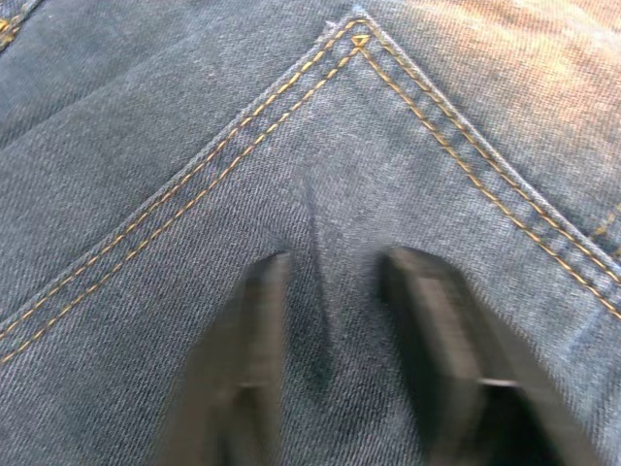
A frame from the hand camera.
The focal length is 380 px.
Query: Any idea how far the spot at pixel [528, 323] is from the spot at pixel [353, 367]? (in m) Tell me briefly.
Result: distance from the spot at pixel [528, 323] to the spot at pixel [353, 367] is roughly 0.045 m
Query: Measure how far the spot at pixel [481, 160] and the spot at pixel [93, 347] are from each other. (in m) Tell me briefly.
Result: Between the spot at pixel [481, 160] and the spot at pixel [93, 347], the distance is 0.111 m.
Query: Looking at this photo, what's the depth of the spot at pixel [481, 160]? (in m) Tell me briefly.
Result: The depth of the spot at pixel [481, 160] is 0.100 m.
